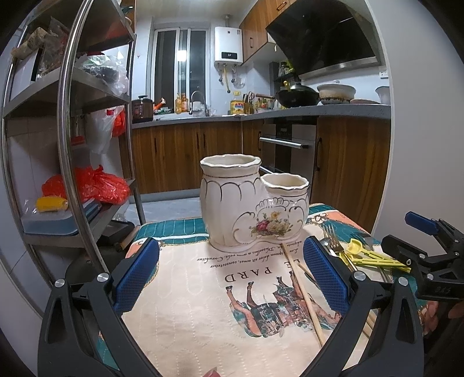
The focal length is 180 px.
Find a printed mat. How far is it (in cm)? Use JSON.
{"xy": [202, 304], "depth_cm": 16.6}
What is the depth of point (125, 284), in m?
0.063
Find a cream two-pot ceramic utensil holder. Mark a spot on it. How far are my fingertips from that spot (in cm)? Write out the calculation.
Where the fingertips would meet: pixel (229, 236), depth ≈ 13.1 cm
Cream two-pot ceramic utensil holder: pixel (252, 203), depth ≈ 22.7 cm
Ahead = object depth - fingertip depth = 22.7 - 13.1 = 9.6 cm
Right of the fingertips ≈ 2.9 cm
Down from the fingertips ≈ -1.9 cm
Total distance = √(ahead² + right² + down²) = √(9.6² + 2.9² + (-1.9)²) = 10.2 cm
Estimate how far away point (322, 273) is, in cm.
7.9
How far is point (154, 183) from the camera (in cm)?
162.1
